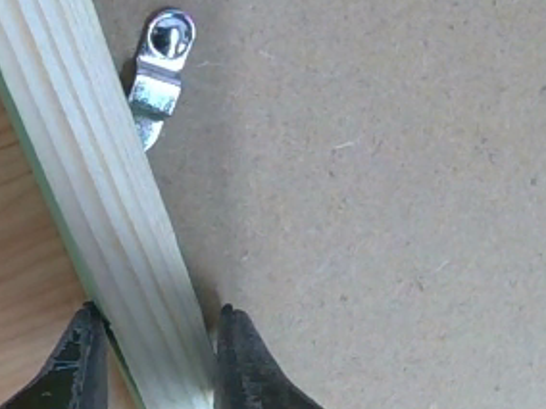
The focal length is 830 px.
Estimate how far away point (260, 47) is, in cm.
13.7
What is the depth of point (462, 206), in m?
0.17
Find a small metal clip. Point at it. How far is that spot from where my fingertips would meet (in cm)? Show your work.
Where the fingertips would meet: at (164, 327), depth ~ 14.9 cm
Small metal clip: at (172, 31), depth ~ 13.0 cm
Forward = object depth - fingertip depth = 13.0 - 14.9 = -1.9 cm
Right of the fingertips ~ 0.1 cm
Down from the fingertips ~ -4.9 cm
Total distance = sqrt(forward**2 + right**2 + down**2) = sqrt((-1.9)**2 + 0.1**2 + (-4.9)**2) = 5.3 cm
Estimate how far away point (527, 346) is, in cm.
18.9
